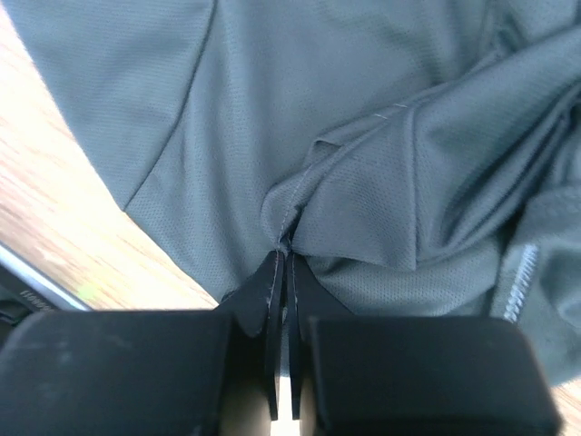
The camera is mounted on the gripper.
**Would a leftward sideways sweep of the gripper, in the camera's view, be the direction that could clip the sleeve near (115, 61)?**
yes

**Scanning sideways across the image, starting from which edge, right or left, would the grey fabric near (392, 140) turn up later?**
left

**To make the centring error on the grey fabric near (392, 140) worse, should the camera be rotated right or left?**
left

